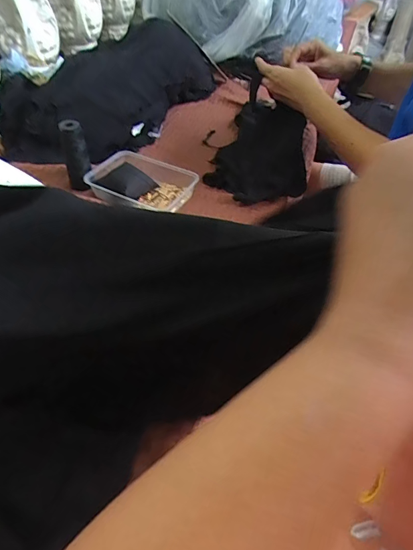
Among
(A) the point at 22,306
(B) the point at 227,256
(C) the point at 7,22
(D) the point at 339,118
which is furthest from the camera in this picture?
(C) the point at 7,22

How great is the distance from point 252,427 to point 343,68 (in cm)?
91.7

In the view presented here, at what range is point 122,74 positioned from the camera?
798 mm

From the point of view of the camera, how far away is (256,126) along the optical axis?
900mm

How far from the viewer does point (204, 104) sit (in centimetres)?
102.7

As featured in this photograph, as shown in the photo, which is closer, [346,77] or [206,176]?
[206,176]

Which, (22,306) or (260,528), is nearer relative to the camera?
(260,528)

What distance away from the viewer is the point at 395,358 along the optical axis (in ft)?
0.382

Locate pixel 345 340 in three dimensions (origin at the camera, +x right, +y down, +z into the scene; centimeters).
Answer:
(4.5, 2.1, 12.4)

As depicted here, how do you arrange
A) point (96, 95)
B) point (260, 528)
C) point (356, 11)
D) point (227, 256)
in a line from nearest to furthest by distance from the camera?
point (260, 528) < point (227, 256) < point (96, 95) < point (356, 11)

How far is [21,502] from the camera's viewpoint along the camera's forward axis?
0.343m

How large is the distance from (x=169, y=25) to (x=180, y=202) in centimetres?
65.6

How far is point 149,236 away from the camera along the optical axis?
0.280m

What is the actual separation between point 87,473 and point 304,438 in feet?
1.012

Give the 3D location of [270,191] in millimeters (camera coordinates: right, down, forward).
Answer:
(115, -151, 692)

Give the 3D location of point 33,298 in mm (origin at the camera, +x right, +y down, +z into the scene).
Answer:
(-137, 18, 303)

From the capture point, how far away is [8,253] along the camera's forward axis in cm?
31.4

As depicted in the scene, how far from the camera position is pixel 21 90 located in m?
0.771

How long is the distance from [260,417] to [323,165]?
106.8 centimetres

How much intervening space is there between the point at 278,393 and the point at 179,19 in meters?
1.326

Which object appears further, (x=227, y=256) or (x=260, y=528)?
(x=227, y=256)

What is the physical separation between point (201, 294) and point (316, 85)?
0.562m

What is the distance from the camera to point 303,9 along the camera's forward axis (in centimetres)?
118.9
